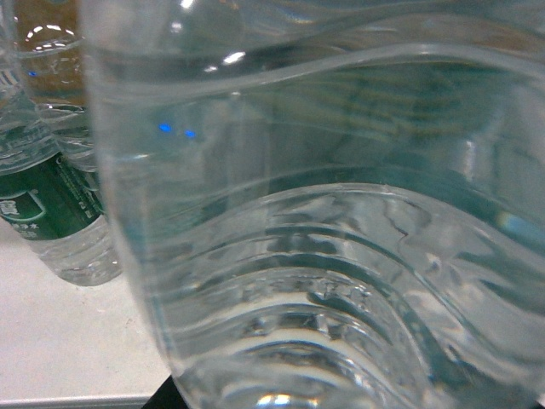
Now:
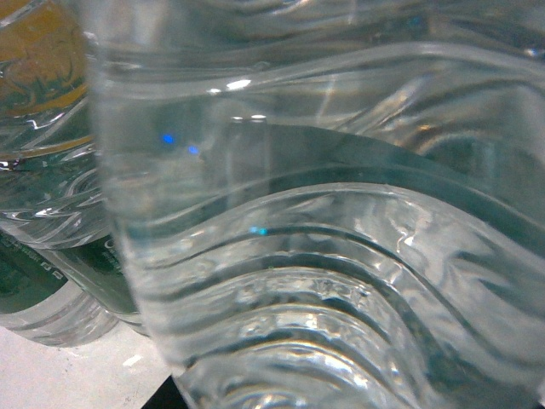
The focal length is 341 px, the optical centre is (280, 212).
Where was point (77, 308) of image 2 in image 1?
[103, 241]
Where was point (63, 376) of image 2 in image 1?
[85, 302]
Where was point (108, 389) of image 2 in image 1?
[119, 310]
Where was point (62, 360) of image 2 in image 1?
[84, 292]
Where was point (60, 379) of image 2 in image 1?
[83, 304]
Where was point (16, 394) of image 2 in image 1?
[50, 314]
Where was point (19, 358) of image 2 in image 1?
[51, 291]
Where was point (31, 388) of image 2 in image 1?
[61, 310]
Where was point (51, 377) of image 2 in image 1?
[76, 303]
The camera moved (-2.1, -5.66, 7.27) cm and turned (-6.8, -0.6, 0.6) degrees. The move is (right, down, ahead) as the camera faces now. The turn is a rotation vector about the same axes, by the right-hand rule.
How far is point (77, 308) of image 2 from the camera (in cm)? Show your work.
In image 1: (103, 241)
Lens distortion: small
Without the rotation = (103, 241) rotated by (6.8, 0.6, -0.6) degrees = (108, 202)
Parallax in y = 202 − 308 = -106 px
Pixels from centre = 202 − 212 = -10 px
Depth = (focal length × move down − pixels from centre × move ahead) ÷ parallax = (341 × (-5.66) − (-10) × 7.27) ÷ (-106) = (-1930.06 − (-72.7)) ÷ (-106) = -1857.36 ÷ (-106) = 17.5 cm
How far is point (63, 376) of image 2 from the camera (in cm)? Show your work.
In image 1: (85, 302)
Lens distortion: small
Without the rotation = (85, 302) rotated by (6.8, 0.6, -0.6) degrees = (95, 261)
Parallax in y = 261 − 376 = -115 px
Pixels from centre = 261 − 212 = 49 px
Depth = (focal length × move down − pixels from centre × move ahead) ÷ parallax = (341 × (-5.66) − 49 × 7.27) ÷ (-115) = (-1930.06 − 356.23) ÷ (-115) = -2286.29 ÷ (-115) = 19.9 cm
